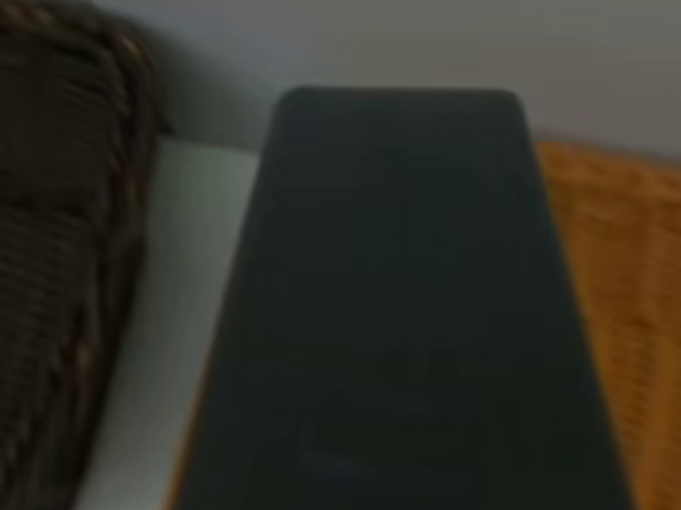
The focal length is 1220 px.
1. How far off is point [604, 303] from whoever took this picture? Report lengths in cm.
45.5
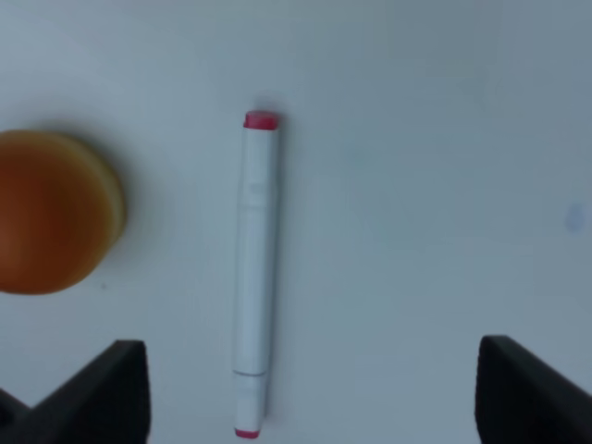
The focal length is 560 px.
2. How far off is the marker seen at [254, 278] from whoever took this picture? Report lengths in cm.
24.1
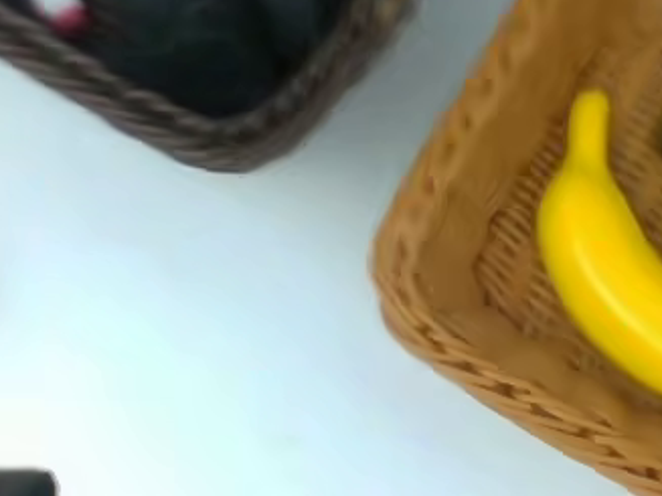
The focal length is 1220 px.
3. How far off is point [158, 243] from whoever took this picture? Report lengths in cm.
46.1
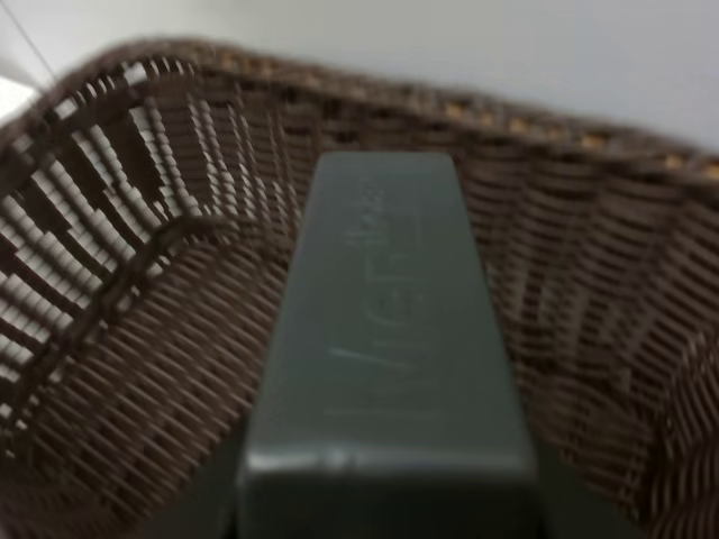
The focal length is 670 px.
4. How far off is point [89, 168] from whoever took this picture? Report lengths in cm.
28.7
